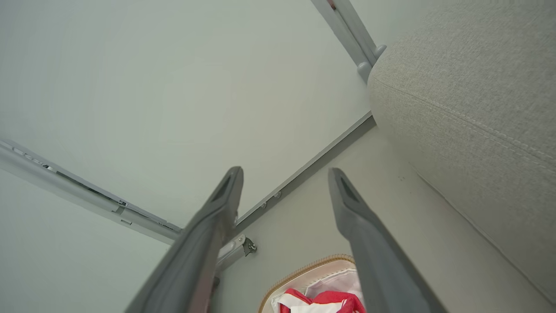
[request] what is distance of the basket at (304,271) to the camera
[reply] 47.8 cm
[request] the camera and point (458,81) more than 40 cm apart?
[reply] no
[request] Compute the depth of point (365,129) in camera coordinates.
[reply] 81.6 cm
